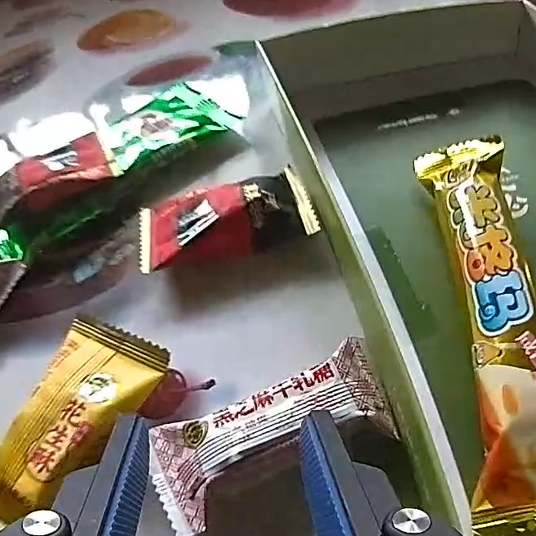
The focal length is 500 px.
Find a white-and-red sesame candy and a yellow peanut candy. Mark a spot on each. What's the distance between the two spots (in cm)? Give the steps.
White-and-red sesame candy: at (271, 419), depth: about 13.1 cm
Yellow peanut candy: at (74, 419), depth: about 14.4 cm
Gap in the image plane: about 5.7 cm
Depth gap = 14.4 - 13.1 = 1.3 cm
Distance = sqrt(gap in the image plane^2 + depth gap^2) = sqrt(5.7^2 + 1.3^2) = 5.8 cm
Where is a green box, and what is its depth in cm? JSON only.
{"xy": [394, 263], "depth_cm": 16.7}
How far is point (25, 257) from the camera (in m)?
0.20
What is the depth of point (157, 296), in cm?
18.5
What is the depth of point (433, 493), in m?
0.11
